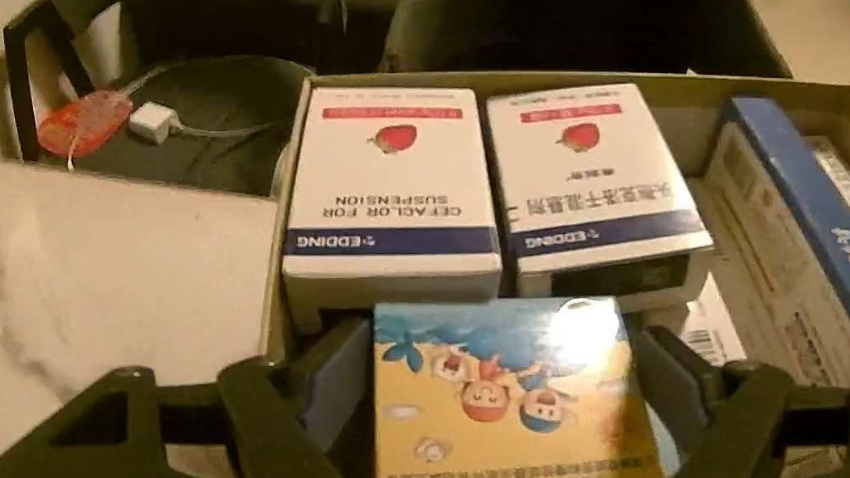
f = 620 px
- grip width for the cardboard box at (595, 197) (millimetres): 59
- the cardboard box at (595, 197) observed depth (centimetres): 18.8
